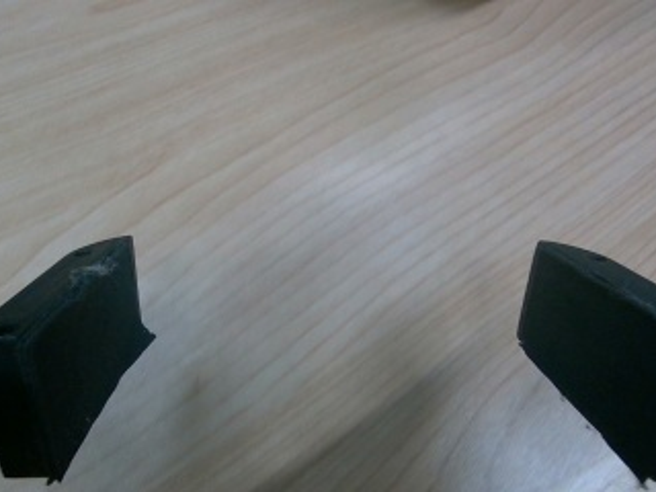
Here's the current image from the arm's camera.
Question: How far is the surface at 359,240 from me, looking through this camera? Roughly is fine.
Answer: approx. 140 mm

Question: Find the distance between the surface at 572,111 and the camera. Roughly is fine.
Answer: approx. 174 mm

Question: Which one's nearer, the surface at 212,179 or the surface at 277,425?
Answer: the surface at 277,425

Question: Using depth, how far is the surface at 318,349 from the surface at 199,42? Roughly is fine.
Answer: approx. 134 mm

Question: Which of the surface at 199,42 or the surface at 318,349 is the shorter distance from the camera?
Answer: the surface at 318,349

Question: Can you tell how far the surface at 423,470 is from the camera? Roughly is fine.
Answer: approx. 111 mm

Question: Please estimate how far the surface at 212,179 lies from the surface at 359,240. Roughly is fine.
Answer: approx. 53 mm

